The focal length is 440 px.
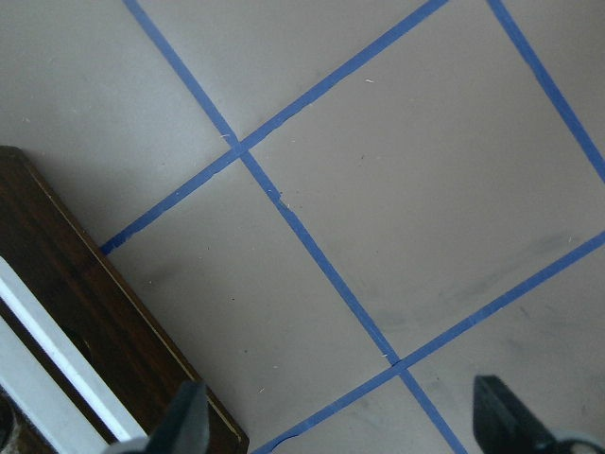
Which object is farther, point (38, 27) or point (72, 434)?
point (38, 27)

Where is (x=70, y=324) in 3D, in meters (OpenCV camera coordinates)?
(-0.171, 0.072, 0.313)

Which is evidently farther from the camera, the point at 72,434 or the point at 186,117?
the point at 186,117

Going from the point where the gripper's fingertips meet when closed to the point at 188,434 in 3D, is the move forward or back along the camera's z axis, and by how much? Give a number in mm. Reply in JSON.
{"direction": "back", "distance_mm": 37}

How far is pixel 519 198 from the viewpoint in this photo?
0.38m

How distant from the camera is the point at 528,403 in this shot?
1.327ft

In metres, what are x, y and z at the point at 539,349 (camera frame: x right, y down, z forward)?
(0.211, 0.114, 0.397)

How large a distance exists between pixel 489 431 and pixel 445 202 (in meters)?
0.27

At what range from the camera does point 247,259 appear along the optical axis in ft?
1.31

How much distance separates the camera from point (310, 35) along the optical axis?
36.9cm

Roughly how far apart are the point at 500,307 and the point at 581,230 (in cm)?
9.7

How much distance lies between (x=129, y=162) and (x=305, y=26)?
19.5 cm

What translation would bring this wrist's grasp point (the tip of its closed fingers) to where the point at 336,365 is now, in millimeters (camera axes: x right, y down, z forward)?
(16, 72, 250)

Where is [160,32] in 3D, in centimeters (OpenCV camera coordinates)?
(-12.7, -16.5, 37.5)

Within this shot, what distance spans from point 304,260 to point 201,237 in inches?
3.80

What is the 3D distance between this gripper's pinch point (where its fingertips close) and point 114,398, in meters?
0.17

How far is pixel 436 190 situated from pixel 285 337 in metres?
0.19

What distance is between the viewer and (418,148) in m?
0.38

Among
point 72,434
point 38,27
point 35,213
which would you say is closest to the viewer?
point 72,434

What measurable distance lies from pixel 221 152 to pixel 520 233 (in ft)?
0.89

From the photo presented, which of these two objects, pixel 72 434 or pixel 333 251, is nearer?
pixel 72 434

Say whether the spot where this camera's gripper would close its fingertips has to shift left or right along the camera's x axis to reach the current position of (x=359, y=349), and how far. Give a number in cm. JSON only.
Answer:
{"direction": "right", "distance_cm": 3.7}

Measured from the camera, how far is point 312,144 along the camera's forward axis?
1.253 ft

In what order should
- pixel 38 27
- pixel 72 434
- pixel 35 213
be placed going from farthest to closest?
pixel 38 27
pixel 35 213
pixel 72 434

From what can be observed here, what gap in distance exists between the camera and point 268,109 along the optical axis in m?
0.38

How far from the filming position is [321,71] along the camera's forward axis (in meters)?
0.37

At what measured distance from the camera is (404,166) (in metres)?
0.38
